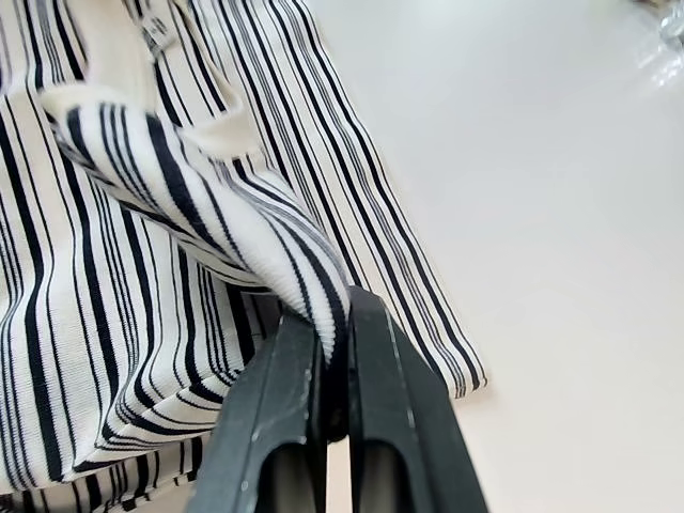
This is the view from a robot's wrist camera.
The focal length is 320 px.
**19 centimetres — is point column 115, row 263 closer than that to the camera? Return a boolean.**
true

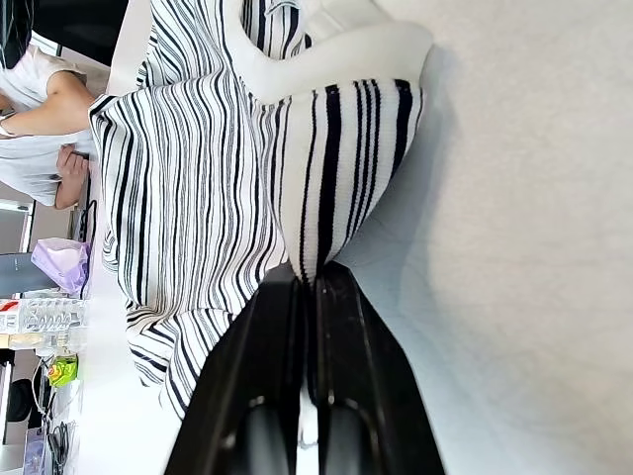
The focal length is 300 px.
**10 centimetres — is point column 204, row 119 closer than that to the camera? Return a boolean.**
false

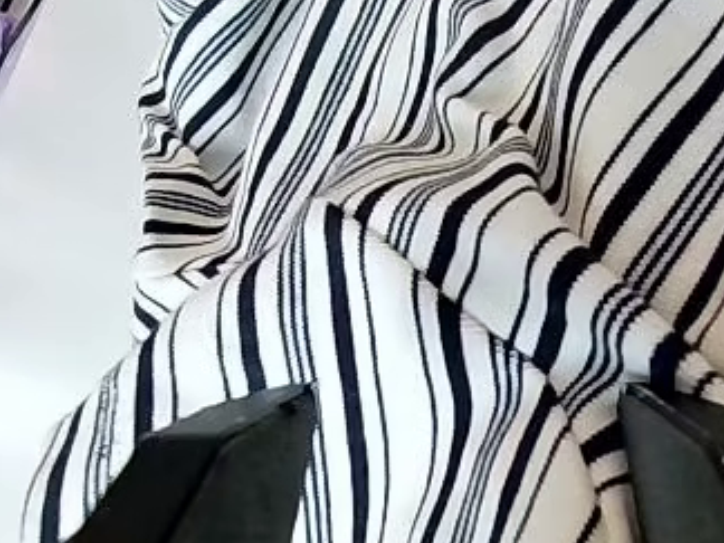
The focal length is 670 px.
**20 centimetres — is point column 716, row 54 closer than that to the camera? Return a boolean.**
true

